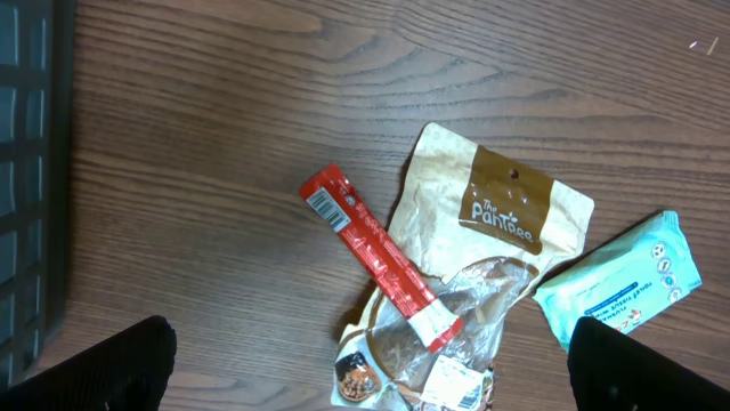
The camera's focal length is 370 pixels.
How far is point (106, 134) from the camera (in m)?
0.244
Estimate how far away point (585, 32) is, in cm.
26.6
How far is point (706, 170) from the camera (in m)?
0.304
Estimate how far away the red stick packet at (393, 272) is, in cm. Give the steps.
Real size: about 15.7 cm
Opposite edges: (315, 176), (449, 342)
Size in pixels = sqrt((449 - 315)^2 + (342 - 176)^2) = 213 px
Depth = focal length * real size / size in pixels = 370 * 15.7 / 213 = 27.3 cm
